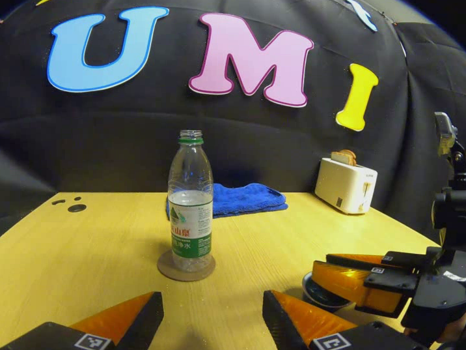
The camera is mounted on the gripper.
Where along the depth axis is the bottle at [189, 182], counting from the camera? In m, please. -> roughly 0.261 metres
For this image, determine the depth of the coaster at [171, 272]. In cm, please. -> roughly 32.2 centimetres
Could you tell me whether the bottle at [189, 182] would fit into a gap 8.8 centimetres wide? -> yes
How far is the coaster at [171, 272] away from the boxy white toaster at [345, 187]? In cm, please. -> roughly 56.6 centimetres
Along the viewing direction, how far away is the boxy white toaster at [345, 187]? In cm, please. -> roughly 54.7 centimetres
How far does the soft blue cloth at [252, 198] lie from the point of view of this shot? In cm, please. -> roughly 61.3 centimetres
